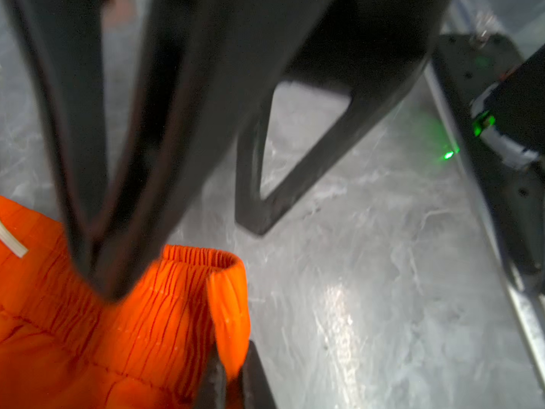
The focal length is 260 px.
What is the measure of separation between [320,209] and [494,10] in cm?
28.3

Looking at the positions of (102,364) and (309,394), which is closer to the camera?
(102,364)

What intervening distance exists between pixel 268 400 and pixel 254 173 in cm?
7.4

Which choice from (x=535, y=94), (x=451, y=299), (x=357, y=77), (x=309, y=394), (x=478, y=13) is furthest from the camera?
(x=478, y=13)

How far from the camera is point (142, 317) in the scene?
5.05 inches

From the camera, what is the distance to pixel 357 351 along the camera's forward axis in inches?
5.97

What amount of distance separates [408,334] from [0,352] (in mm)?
224

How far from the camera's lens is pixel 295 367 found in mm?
143

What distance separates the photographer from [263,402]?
2.58 inches

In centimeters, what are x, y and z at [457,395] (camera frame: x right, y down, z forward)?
(9.8, 9.7, 15.2)

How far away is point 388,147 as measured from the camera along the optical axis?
21.4 centimetres

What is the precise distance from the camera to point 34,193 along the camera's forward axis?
15.4cm

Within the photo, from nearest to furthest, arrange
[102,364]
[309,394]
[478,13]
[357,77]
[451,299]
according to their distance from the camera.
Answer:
1. [357,77]
2. [102,364]
3. [309,394]
4. [451,299]
5. [478,13]

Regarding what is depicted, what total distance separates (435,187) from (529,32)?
205 millimetres

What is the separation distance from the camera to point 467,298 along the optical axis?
0.575 ft

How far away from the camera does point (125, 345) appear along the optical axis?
122 millimetres

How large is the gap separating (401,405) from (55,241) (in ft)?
0.704

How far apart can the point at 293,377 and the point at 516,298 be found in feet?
0.477

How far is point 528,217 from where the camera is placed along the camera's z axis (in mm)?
192

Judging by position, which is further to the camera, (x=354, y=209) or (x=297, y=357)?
(x=354, y=209)

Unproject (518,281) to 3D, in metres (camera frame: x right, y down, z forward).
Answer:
(0.151, 0.045, 0.183)

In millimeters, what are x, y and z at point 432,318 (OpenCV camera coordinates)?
(94, 64, 166)

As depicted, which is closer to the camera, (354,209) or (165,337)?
(165,337)
